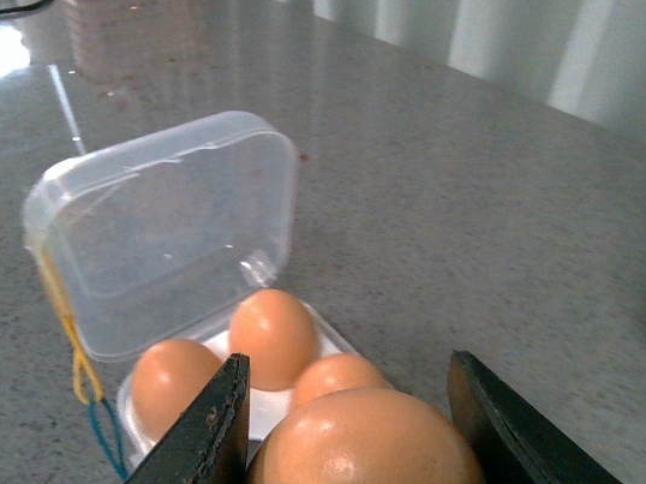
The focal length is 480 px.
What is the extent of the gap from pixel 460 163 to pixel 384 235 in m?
0.125

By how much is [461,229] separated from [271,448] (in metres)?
0.296

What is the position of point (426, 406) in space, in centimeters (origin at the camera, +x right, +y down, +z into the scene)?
(1.8, 2.9, 8.5)

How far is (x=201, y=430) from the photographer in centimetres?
7.1

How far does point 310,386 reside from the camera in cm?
18.5

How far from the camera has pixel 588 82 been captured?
1.639ft

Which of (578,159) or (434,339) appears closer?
(434,339)

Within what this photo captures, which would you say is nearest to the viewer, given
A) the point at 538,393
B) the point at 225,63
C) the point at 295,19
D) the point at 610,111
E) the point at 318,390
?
the point at 318,390

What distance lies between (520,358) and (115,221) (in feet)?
0.708

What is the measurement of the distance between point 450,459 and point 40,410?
0.225 metres

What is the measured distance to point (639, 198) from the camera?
0.380 meters

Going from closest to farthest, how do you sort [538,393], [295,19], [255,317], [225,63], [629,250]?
[255,317], [538,393], [629,250], [225,63], [295,19]

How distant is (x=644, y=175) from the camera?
407 millimetres

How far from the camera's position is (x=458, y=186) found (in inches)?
15.66

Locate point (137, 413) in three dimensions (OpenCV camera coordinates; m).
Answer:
(-0.074, 0.068, 0.183)

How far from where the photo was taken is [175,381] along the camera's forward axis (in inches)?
7.11

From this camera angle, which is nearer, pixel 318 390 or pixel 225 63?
pixel 318 390

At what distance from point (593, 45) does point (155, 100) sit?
17.78 inches

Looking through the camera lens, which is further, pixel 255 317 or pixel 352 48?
pixel 352 48

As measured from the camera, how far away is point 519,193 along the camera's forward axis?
1.273 ft

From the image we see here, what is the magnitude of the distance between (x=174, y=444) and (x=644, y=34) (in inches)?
21.18

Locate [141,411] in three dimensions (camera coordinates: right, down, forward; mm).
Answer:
(-71, 66, 181)

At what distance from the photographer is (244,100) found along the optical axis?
20.74 inches
